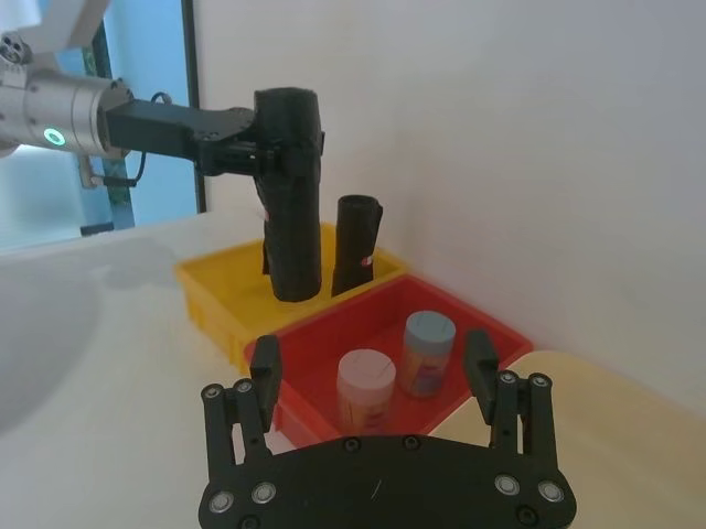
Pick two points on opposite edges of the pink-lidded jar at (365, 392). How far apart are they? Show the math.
True size ≈ 4.5 cm
Endpoints: (338, 392), (392, 392)
Size in pixels = 392 - 338 = 54 px
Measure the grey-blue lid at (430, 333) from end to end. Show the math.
True size ≈ 4.8 cm
Endpoints: (405, 333), (455, 333)
Size in pixels = 455 - 405 = 50 px
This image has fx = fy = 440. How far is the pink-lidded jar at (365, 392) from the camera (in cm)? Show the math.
Depth = focal length · true size / size in pixels = 440 · 4.5 / 54 = 36.7 cm
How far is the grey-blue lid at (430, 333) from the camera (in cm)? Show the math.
Depth = focal length · true size / size in pixels = 440 · 4.8 / 50 = 42.2 cm
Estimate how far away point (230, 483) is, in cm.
10.7
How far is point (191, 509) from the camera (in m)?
0.344
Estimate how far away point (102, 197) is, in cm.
218.9
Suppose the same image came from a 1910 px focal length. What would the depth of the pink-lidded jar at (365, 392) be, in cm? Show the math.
Depth = focal length · true size / size in pixels = 1910 · 4.5 / 54 = 159.2 cm
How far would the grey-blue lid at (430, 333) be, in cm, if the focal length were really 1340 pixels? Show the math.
Depth = focal length · true size / size in pixels = 1340 · 4.8 / 50 = 128.6 cm
